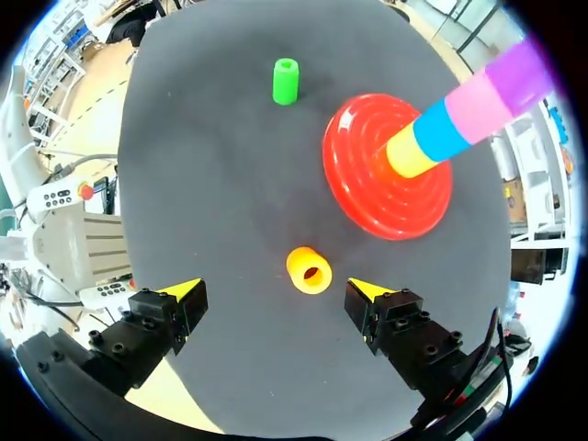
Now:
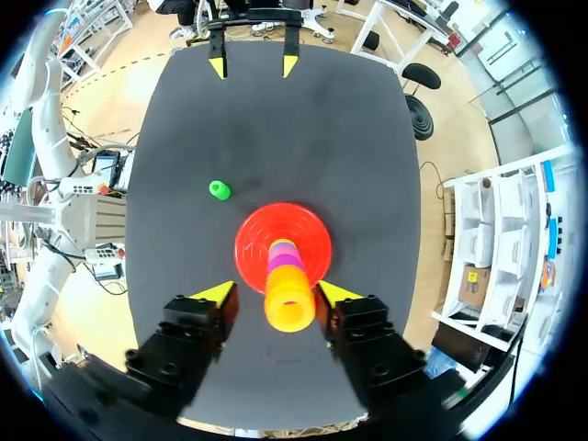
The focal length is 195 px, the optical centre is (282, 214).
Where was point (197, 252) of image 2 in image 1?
[268, 197]
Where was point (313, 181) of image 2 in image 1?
[384, 69]
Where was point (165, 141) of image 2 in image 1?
[164, 79]
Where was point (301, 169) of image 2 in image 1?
[365, 60]
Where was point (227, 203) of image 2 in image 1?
[293, 104]
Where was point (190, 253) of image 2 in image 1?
[253, 205]
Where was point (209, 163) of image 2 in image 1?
[242, 71]
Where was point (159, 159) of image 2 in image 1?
[158, 99]
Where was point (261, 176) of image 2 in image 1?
[325, 69]
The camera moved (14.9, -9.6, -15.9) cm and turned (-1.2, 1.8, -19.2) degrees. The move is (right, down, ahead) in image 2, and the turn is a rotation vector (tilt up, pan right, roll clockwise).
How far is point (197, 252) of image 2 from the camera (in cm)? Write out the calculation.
Same point in image 1: (268, 197)
Lens distortion: too large to triangulate
Estimated depth: about 34.1 cm
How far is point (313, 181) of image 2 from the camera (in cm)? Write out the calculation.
Same point in image 1: (384, 69)
Lens distortion: too large to triangulate
Estimated depth: about 35.8 cm
